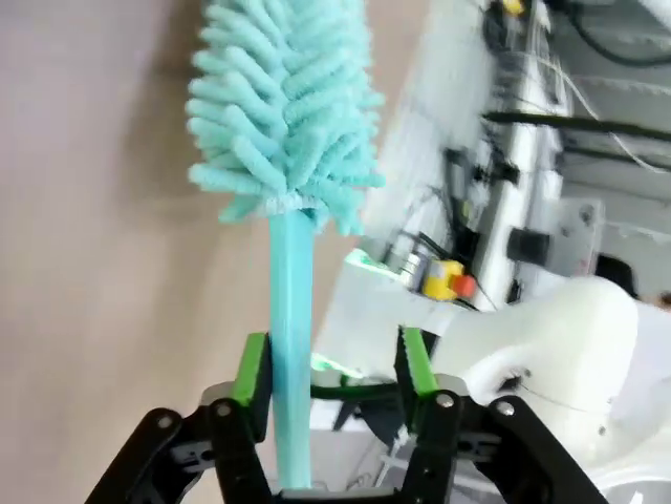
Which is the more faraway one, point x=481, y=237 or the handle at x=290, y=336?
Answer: Point x=481, y=237.
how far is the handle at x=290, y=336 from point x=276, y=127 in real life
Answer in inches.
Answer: 3.1 in.
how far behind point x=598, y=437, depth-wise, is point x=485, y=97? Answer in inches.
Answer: 21.3 in.
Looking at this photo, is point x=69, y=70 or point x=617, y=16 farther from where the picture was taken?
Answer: Point x=617, y=16.
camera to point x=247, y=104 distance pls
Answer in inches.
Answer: 5.2 in.
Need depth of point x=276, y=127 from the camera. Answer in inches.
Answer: 5.4 in.
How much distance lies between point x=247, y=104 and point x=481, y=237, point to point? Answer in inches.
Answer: 30.0 in.
